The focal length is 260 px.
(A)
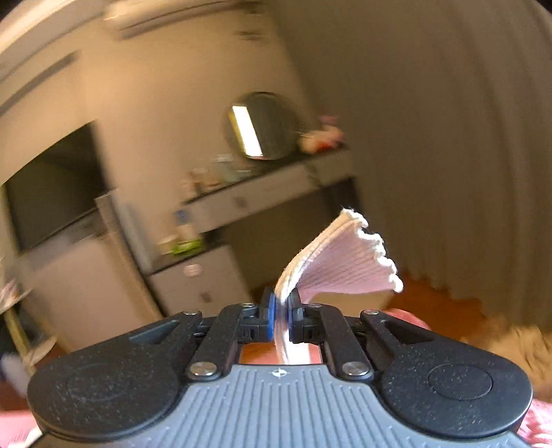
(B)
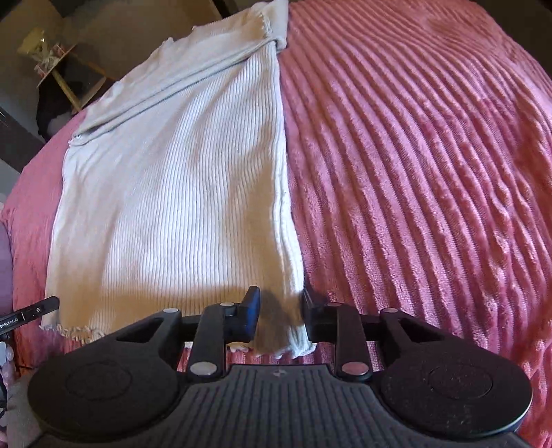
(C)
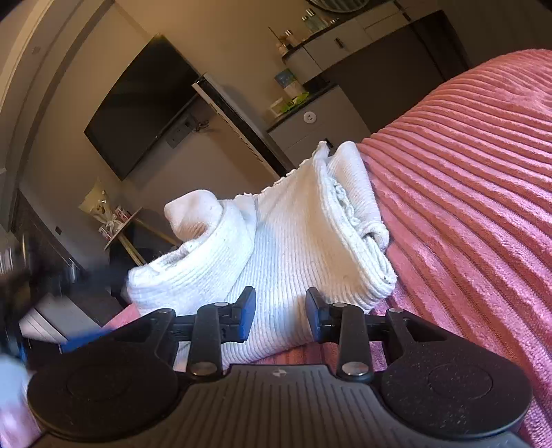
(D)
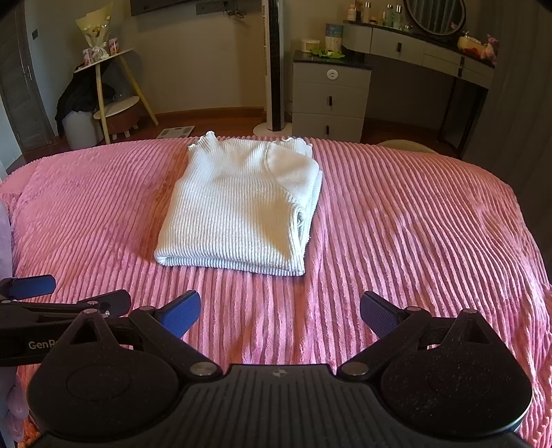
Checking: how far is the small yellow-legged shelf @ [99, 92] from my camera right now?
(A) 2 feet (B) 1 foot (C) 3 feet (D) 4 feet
D
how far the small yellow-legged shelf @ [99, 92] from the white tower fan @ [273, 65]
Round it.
4 feet
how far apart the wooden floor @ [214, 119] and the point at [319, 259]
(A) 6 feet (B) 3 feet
A
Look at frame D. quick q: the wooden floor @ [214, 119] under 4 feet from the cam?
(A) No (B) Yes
A
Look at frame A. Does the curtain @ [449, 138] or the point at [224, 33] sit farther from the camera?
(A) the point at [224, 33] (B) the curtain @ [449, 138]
A
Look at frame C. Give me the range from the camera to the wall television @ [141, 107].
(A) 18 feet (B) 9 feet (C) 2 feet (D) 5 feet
D
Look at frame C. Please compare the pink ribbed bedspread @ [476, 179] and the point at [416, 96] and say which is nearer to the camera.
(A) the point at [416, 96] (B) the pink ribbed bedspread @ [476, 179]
B
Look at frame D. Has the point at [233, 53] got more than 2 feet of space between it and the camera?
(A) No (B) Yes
B
